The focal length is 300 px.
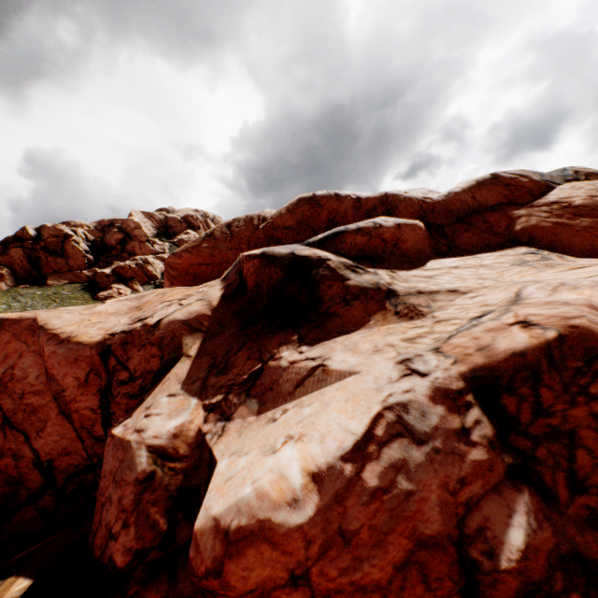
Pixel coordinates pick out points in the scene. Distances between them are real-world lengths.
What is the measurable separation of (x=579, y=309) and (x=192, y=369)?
12663 millimetres

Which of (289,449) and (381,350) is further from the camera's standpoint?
(381,350)

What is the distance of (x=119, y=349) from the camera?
1459 cm

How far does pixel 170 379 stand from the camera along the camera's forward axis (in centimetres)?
1185

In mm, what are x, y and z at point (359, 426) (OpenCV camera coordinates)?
(1366, 2891, 6777)

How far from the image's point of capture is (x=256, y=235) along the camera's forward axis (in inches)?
876

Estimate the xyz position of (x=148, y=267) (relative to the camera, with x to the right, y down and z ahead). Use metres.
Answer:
(-31.62, -6.56, 62.66)

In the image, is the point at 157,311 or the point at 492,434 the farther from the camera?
the point at 157,311

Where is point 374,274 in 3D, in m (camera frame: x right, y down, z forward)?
(3.51, -1.16, 13.96)

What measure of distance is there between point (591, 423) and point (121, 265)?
68.2 m

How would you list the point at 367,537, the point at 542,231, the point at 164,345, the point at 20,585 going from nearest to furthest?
the point at 367,537 → the point at 20,585 → the point at 164,345 → the point at 542,231

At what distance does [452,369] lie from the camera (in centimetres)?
753

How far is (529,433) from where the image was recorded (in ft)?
19.9

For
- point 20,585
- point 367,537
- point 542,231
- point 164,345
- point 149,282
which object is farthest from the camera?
point 149,282

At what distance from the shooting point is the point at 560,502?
5.43 meters

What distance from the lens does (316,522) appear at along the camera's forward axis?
5.30 metres

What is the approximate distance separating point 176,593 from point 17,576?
572 centimetres

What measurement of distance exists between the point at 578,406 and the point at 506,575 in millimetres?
3337

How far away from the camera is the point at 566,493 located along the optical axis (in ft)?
17.9

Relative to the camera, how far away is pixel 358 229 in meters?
16.8

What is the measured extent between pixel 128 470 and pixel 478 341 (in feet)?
35.2

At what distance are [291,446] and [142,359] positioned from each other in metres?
9.93

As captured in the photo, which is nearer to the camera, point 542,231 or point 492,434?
point 492,434
